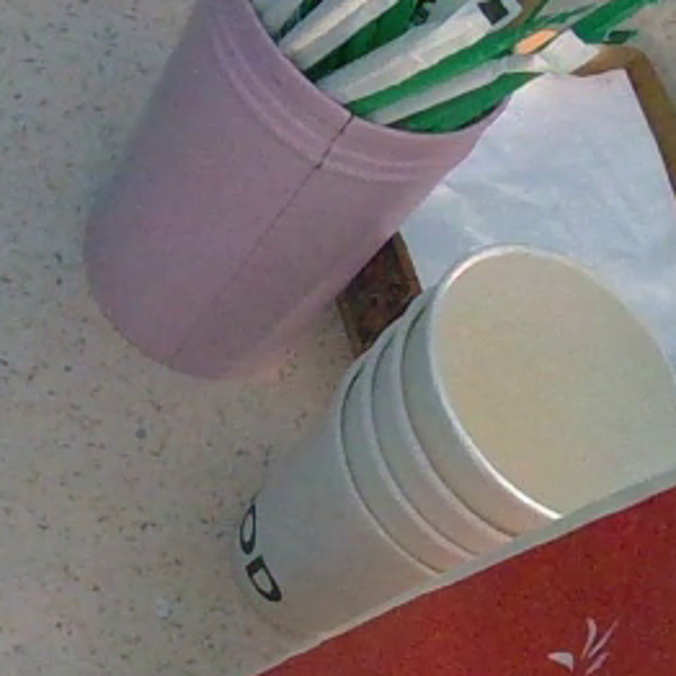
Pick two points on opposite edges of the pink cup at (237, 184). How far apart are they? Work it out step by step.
True size: about 9.3 cm
Opposite edges: (142, 117), (357, 268)
Size in the image = sqrt((357 - 142)^2 + (268 - 117)^2) = 263 px
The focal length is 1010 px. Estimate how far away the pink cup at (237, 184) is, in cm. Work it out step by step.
Depth = focal length * true size / size in the image = 1010 * 9.3 / 263 = 35.7 cm
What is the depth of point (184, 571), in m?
0.387
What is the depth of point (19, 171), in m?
0.430
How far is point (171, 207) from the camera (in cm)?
35.4
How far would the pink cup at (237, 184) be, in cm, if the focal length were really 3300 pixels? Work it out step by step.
Depth = focal length * true size / size in the image = 3300 * 9.3 / 263 = 116.7 cm
